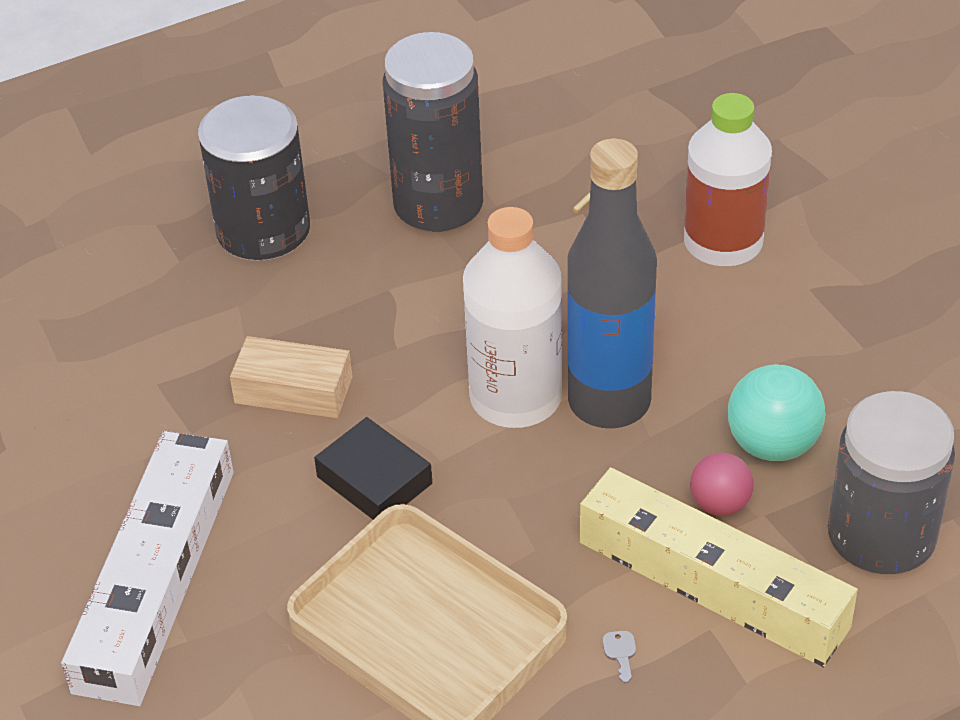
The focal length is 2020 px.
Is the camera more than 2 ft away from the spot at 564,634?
yes

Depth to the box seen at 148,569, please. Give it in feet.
approximately 4.3 ft

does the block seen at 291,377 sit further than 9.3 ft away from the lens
no

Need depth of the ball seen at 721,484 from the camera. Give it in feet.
approximately 4.4 ft

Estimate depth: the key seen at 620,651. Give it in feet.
approximately 4.3 ft

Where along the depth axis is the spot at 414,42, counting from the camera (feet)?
approximately 4.9 ft

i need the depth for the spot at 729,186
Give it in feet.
approximately 4.9 ft

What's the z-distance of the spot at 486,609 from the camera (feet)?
approximately 4.4 ft

